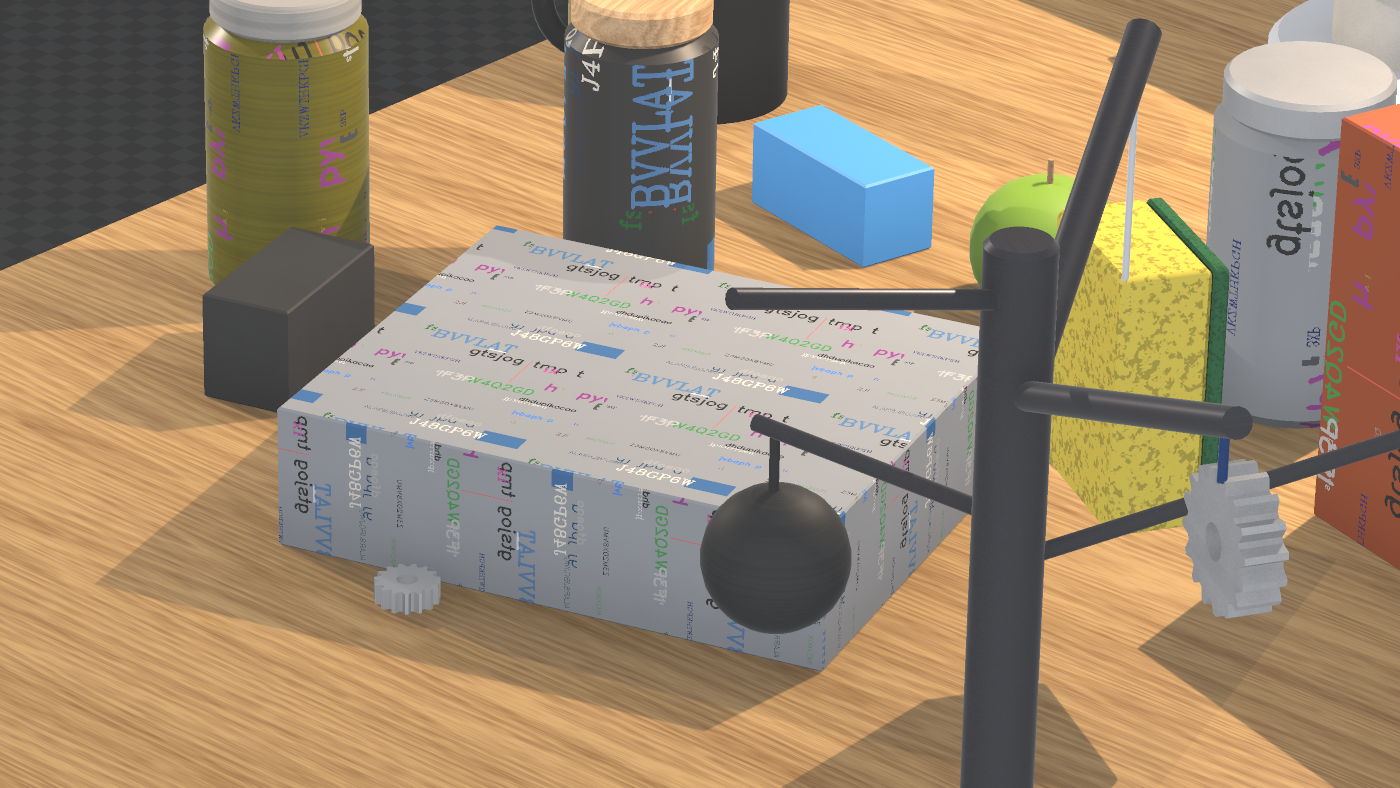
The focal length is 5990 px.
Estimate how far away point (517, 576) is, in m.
2.161
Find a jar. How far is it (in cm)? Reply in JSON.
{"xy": [641, 128], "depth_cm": 234.9}
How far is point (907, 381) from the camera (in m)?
2.205
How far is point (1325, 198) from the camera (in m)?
2.253
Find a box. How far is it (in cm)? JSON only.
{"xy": [286, 317], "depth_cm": 227.8}
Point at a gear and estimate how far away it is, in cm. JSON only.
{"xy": [407, 589], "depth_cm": 215.5}
